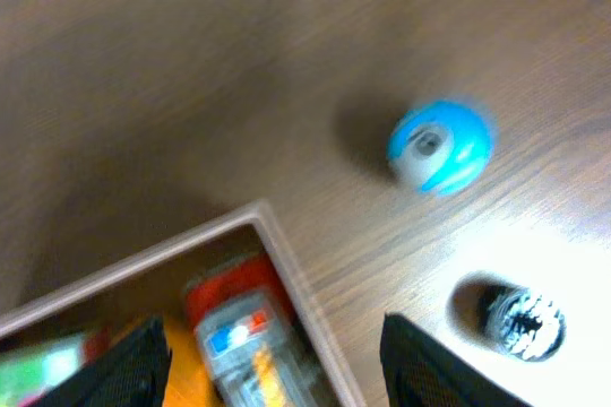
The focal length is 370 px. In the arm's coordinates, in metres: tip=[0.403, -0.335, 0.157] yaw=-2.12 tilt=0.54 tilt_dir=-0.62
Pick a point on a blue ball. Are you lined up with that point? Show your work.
Blue ball: pixel (441, 139)
Going straight down, the gripper lands at: (268, 282)
Error right in the picture ≈ 0.098 m
Error up in the picture ≈ 0.081 m
Picture right, in the arm's axes = (cos(yaw), sin(yaw)) = (cos(-2.12), sin(-2.12)) = (-0.522, -0.853)
Picture up, in the arm's axes = (-sin(yaw), cos(yaw)) = (0.853, -0.522)
Move = error right * picture right + error up * picture up = 0.098 * (-0.522, -0.853) + 0.081 * (0.853, -0.522) = (0.018, -0.126) m
New position = tip + move = (0.403, -0.335) + (0.018, -0.126) = (0.421, -0.461) m
Distance to move = sqrt(0.018^2 + (-0.126)^2) = 0.127 m
Lined up (within 0.02 m)? 0.127 >= 0.02, so no
